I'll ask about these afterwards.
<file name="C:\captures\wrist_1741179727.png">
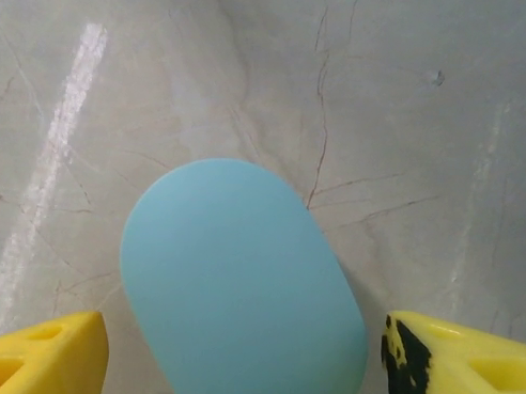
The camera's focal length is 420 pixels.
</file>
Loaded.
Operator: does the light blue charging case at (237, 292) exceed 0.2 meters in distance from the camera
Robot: no
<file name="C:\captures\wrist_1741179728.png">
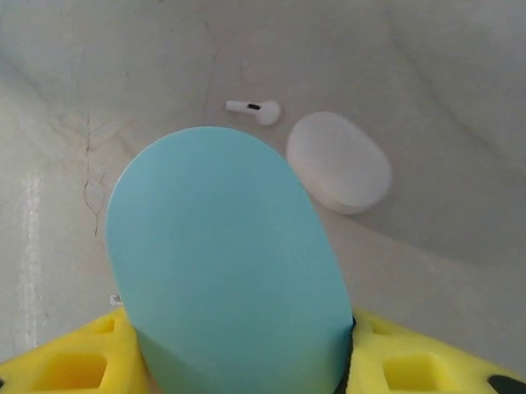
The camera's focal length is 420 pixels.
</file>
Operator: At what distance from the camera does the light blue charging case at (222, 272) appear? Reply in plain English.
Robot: 0.078 meters, roughly.
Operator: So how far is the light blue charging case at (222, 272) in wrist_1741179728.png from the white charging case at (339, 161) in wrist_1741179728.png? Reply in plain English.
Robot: 0.154 meters
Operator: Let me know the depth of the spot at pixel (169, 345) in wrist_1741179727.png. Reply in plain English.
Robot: I'd say 0.082 meters.
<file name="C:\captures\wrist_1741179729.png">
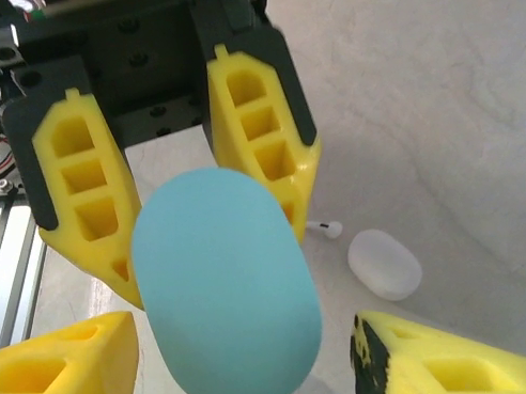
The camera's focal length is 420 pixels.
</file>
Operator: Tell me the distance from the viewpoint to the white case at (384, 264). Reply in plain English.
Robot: 0.334 meters from the camera.
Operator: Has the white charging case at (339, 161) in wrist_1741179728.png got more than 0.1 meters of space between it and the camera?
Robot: yes
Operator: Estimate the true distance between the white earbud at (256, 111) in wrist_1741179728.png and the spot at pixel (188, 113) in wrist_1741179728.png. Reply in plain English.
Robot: Looks like 0.042 meters.
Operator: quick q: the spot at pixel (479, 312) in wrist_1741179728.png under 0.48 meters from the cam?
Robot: yes
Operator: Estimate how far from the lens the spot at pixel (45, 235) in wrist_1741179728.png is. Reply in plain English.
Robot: The depth is 0.223 meters.
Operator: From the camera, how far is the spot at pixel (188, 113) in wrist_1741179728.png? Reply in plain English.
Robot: It's 0.251 meters away.
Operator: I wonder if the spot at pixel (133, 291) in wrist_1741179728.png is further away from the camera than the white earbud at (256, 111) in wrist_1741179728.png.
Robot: no
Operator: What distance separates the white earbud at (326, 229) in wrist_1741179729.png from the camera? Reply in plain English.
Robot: It's roughly 0.367 meters from the lens.
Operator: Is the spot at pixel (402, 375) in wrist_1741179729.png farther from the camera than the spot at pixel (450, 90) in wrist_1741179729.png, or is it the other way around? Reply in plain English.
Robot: Farther: the spot at pixel (450, 90) in wrist_1741179729.png
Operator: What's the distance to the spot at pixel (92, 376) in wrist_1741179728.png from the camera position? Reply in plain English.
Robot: About 0.071 meters from the camera.
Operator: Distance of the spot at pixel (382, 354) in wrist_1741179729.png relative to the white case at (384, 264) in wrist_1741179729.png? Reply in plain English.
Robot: That's roughly 0.268 meters.
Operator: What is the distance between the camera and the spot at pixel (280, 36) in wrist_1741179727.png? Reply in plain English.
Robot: Approximately 0.108 meters.
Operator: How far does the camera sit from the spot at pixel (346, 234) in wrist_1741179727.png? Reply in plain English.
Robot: Approximately 0.109 meters.
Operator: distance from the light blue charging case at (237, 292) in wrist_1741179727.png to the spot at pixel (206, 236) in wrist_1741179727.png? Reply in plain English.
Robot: It's about 0.013 meters.
